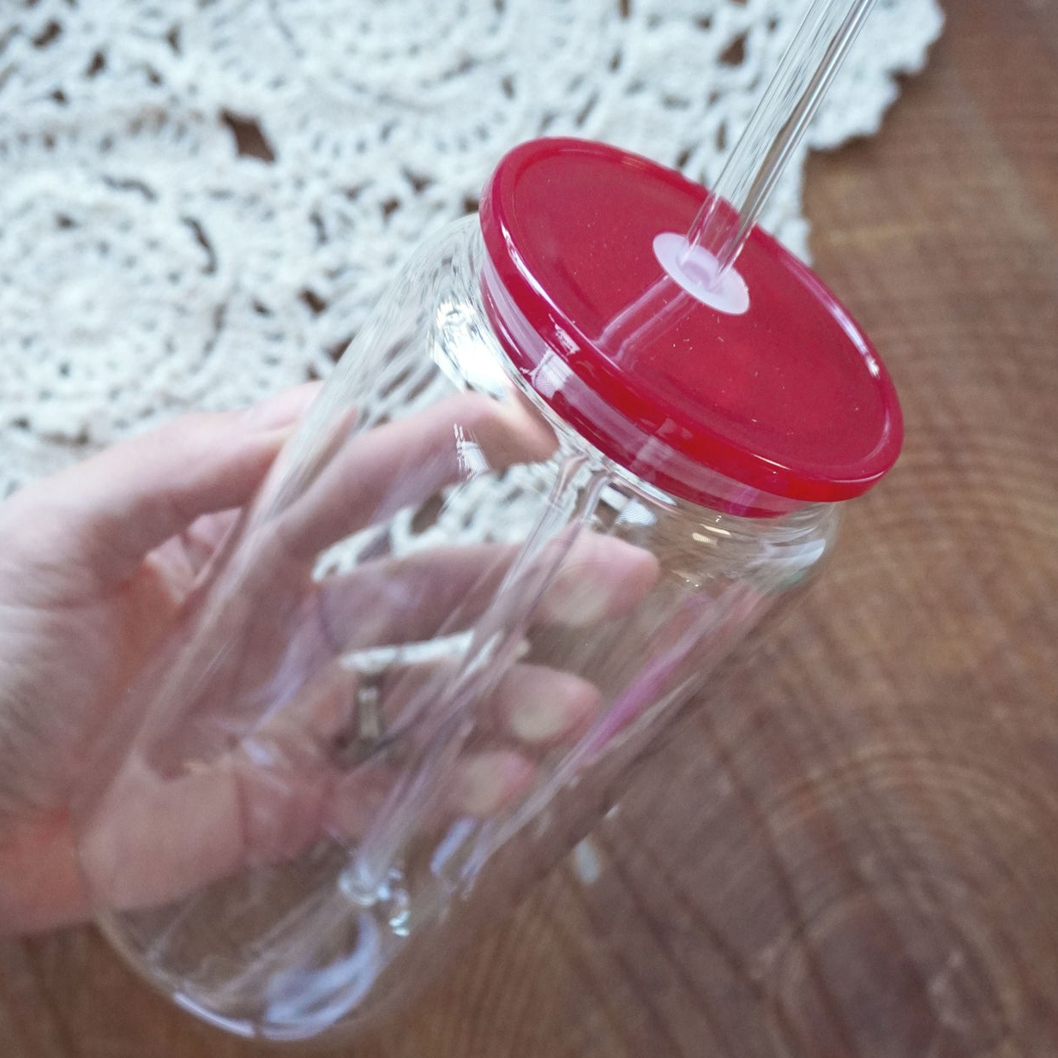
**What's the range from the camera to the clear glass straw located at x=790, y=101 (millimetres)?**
243 millimetres

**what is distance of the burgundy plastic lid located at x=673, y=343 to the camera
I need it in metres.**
0.236 metres

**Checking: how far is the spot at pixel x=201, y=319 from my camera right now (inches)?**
13.5 inches

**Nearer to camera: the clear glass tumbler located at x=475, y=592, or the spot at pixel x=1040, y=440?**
the clear glass tumbler located at x=475, y=592

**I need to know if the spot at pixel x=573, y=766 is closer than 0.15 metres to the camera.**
no

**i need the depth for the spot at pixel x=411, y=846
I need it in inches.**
11.9 inches

